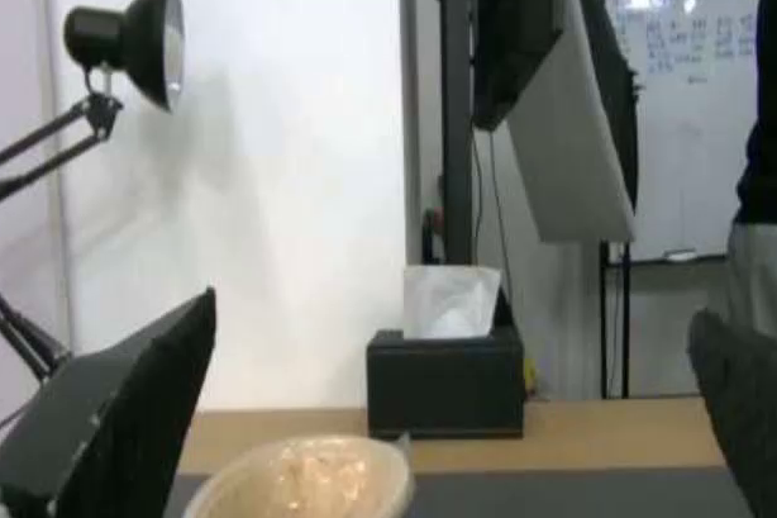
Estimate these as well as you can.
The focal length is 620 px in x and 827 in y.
### how long is the black tissue box located at (430, 389)
(in millimetres) Digits only.
194

### Need depth of the black tissue box located at (430, 389) from the camera. (in millimetres) Digits only.
781

